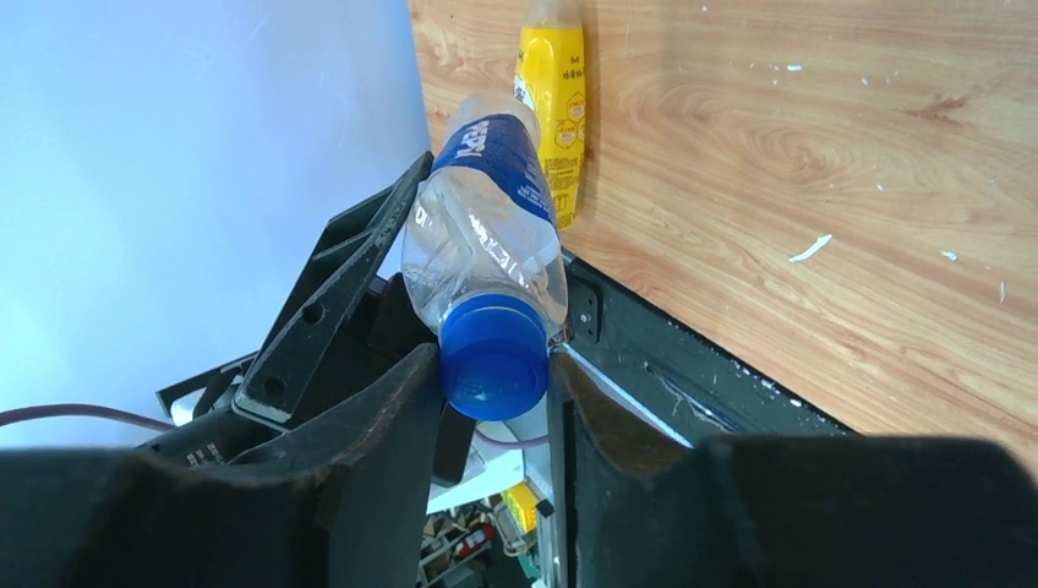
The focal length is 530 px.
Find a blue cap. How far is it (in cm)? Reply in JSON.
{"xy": [491, 333], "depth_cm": 14.0}
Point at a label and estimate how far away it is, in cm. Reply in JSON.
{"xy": [487, 147], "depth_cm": 21.8}
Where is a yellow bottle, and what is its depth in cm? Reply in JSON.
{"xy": [550, 67], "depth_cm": 40.3}
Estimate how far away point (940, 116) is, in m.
0.241
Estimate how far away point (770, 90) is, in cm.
30.4
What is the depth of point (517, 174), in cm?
20.5
